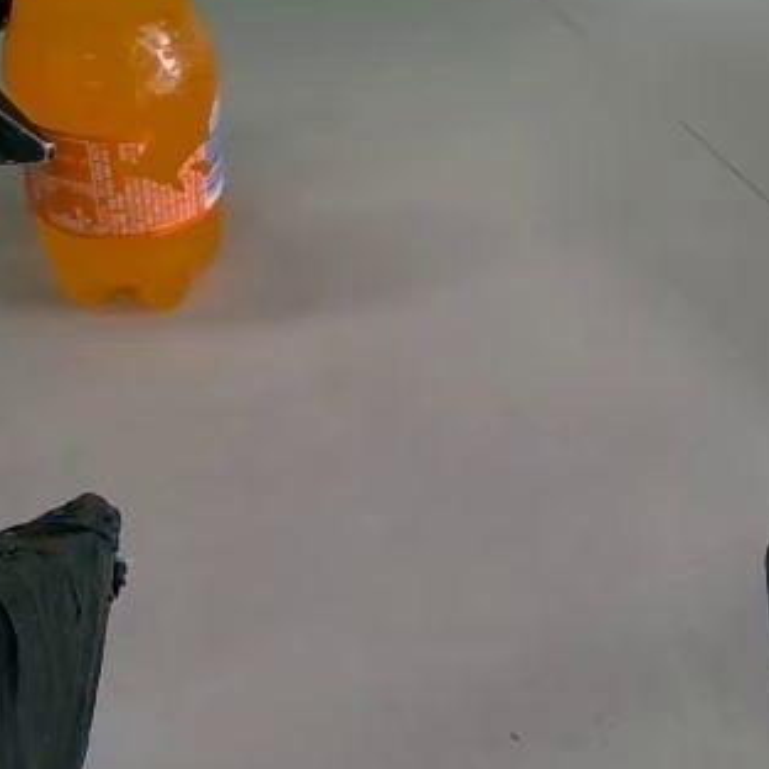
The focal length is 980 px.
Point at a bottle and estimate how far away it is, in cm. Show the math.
Location: (109, 55)
Edges: (17, 102), (218, 80)
Size in the image = √((218 − 17)² + (102 − 80)²) = 202 px
Physical size ≈ 5.7 cm
Depth = focal length × physical size ÷ size in the image = 980 × 5.7 ÷ 202 = 27.7 cm
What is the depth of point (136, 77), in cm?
26.2
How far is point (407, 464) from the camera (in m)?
0.276
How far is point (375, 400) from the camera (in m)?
0.293
